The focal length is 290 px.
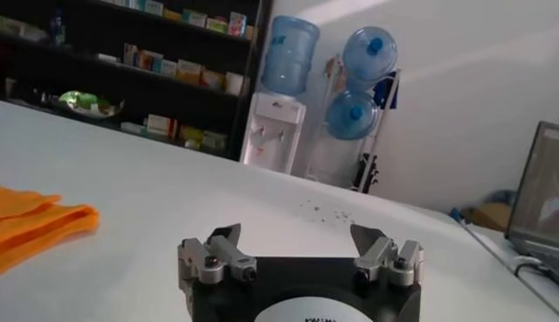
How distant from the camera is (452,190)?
2.004 meters

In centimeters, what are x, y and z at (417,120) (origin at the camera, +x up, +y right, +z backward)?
(28.5, 87.6, -188.1)

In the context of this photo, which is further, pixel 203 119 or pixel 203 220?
pixel 203 119

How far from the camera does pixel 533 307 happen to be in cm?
40.8

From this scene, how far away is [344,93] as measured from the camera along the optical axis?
5.296 ft

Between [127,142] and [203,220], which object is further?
[127,142]

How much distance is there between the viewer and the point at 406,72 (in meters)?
1.802

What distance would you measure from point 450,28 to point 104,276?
2071 millimetres

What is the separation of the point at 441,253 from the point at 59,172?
0.640 metres

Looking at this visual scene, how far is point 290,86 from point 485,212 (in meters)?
1.483

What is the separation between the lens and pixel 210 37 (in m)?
1.763

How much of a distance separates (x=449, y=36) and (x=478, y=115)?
0.534m

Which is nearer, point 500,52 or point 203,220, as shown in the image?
point 203,220

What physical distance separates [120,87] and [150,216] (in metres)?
1.843

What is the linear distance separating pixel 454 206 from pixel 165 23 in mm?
2224

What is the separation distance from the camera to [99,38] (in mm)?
1844

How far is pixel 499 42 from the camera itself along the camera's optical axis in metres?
1.722

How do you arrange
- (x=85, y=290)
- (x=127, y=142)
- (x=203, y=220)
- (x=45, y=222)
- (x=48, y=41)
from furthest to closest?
(x=48, y=41)
(x=127, y=142)
(x=203, y=220)
(x=45, y=222)
(x=85, y=290)

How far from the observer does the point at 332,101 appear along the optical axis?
1606 millimetres

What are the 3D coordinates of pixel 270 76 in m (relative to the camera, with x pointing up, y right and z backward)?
(0.485, -0.071, -1.608)

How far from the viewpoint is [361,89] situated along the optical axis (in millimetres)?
1635

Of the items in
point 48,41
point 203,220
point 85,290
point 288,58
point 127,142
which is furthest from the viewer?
point 48,41

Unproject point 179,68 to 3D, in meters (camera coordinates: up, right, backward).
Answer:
(0.584, -0.636, -1.767)
